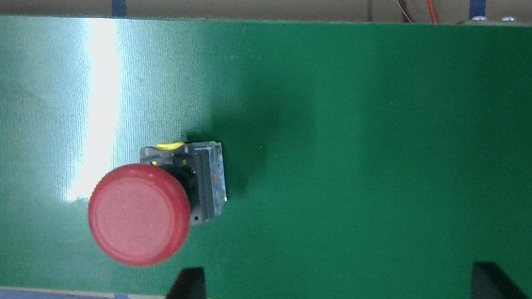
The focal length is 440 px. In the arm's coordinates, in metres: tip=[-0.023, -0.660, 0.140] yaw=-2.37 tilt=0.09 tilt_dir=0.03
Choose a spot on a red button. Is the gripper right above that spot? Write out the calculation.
Red button: pixel (139, 216)
Spot straight below the gripper: (336, 226)
Gap right in the image ≈ -0.073 m
Gap up in the image ≈ 0.022 m
Image right, in the arm's axes = (cos(yaw), sin(yaw)) = (cos(-2.37), sin(-2.37)) = (-0.717, -0.697)
Image up, in the arm's axes = (-sin(yaw), cos(yaw)) = (0.697, -0.717)
Move = gap right · image right + gap up · image up = -0.073 · (-0.717, -0.697) + 0.022 · (0.697, -0.717) = (0.068, 0.035) m
Goal = tip + move = (-0.023, -0.660) + (0.068, 0.035) = (0.045, -0.625) m
Distance to move = √(0.068² + 0.035²) = 0.076 m
Lined up (within 0.02 m)? 0.076 ≥ 0.02, so no
